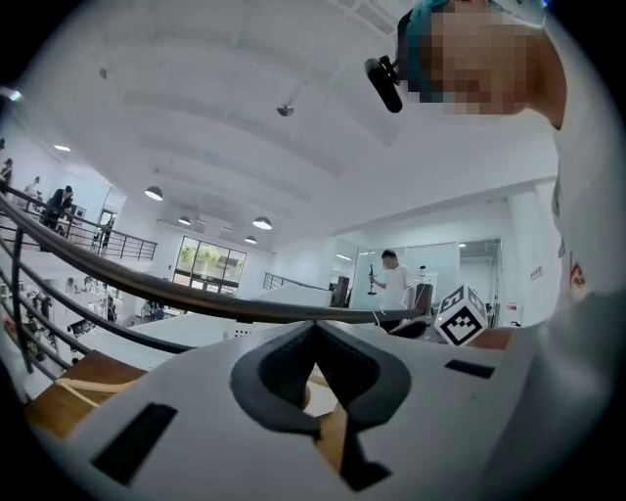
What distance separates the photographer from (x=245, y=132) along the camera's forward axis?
2448mm

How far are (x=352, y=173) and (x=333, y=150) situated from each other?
2.106ft

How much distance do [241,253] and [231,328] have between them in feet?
22.487

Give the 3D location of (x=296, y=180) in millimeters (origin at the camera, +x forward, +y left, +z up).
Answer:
(3852, 430, 1917)

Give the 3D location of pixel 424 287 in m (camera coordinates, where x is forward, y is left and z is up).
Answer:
(1.304, -1.164, -0.392)

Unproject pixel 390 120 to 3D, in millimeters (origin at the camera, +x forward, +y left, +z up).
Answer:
(1749, -1254, 2068)

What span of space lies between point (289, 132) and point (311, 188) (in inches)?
70.10

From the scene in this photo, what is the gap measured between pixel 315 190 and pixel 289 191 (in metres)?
0.796

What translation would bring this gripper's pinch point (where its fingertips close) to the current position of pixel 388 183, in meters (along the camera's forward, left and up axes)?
(1.918, -1.174, 1.081)

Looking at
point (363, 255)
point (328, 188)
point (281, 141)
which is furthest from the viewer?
point (363, 255)

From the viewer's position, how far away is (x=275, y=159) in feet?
10.501

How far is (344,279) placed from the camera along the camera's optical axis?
2.517 m

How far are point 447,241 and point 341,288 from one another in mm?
2549

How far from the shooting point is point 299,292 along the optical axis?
226.9 cm

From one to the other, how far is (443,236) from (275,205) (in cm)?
509.2

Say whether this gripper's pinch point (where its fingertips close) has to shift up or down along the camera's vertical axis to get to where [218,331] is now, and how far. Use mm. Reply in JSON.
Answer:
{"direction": "down", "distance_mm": 1037}

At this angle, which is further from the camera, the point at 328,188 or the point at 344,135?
the point at 328,188

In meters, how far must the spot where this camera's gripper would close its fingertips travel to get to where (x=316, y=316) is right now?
0.573

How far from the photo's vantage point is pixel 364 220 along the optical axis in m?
2.333

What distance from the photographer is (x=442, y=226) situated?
2594 mm

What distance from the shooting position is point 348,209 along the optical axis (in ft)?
9.096

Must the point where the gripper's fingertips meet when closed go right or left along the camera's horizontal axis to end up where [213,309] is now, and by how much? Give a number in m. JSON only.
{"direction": "left", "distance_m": 0.346}

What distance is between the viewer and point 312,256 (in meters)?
4.040

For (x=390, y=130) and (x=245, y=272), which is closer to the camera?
(x=390, y=130)

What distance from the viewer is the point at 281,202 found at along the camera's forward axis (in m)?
4.893

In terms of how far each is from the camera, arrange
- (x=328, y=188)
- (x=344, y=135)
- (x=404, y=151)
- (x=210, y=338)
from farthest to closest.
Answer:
(x=328, y=188)
(x=344, y=135)
(x=404, y=151)
(x=210, y=338)

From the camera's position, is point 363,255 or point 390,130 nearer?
point 390,130
